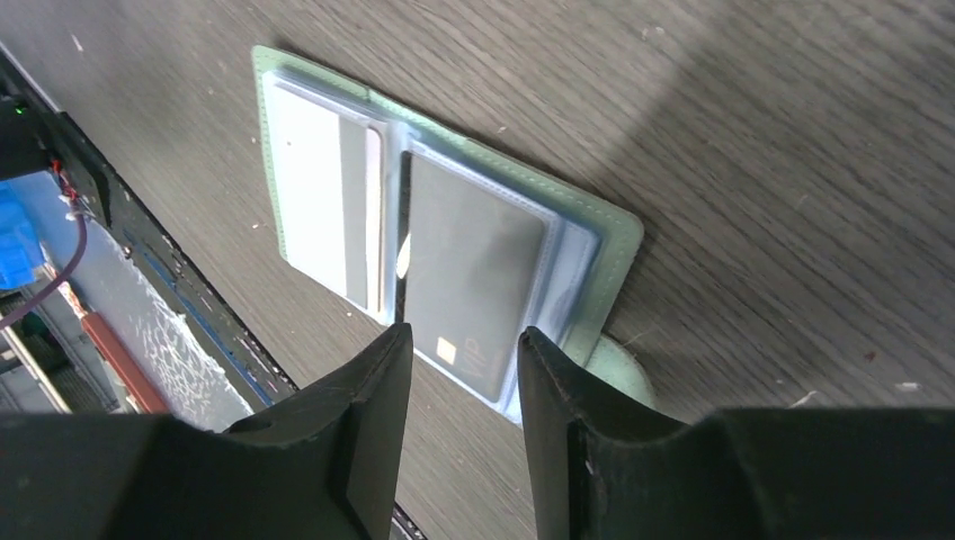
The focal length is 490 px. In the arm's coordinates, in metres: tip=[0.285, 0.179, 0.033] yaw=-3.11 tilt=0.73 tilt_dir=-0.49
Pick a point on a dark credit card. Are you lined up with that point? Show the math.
Dark credit card: pixel (473, 259)
Spot straight below the gripper: (496, 307)
Offset right in the picture ≈ -0.008 m
Offset up in the picture ≈ 0.016 m
Picture right, in the arm's axes = (cos(yaw), sin(yaw)) = (cos(-3.11), sin(-3.11)) = (-1.000, -0.032)
Picture up, in the arm's axes = (-sin(yaw), cos(yaw)) = (0.032, -1.000)
Move = offset right × picture right + offset up × picture up = -0.008 × (-1.000, -0.032) + 0.016 × (0.032, -1.000) = (0.009, -0.016) m
Target = tip + move = (0.285, 0.179) + (0.009, -0.016) = (0.294, 0.163) m
Length of the move = √(0.009² + (-0.016)²) = 0.018 m
Lined up (within 0.02 m)? 0.018 < 0.02, so yes
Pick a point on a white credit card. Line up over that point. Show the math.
White credit card: pixel (310, 180)
Spot straight below the gripper: (496, 307)
Offset right in the picture ≈ -0.086 m
Offset up in the picture ≈ 0.027 m
Picture right, in the arm's axes = (cos(yaw), sin(yaw)) = (cos(-3.11), sin(-3.11)) = (-1.000, -0.032)
Picture up, in the arm's axes = (-sin(yaw), cos(yaw)) = (0.032, -1.000)
Move = offset right × picture right + offset up × picture up = -0.086 × (-1.000, -0.032) + 0.027 × (0.032, -1.000) = (0.087, -0.024) m
Target = tip + move = (0.285, 0.179) + (0.087, -0.024) = (0.372, 0.155) m
Length of the move = √(0.087² + (-0.024)²) = 0.090 m
Lined up to begin with (within 0.02 m)? 0.090 ≥ 0.02, so no
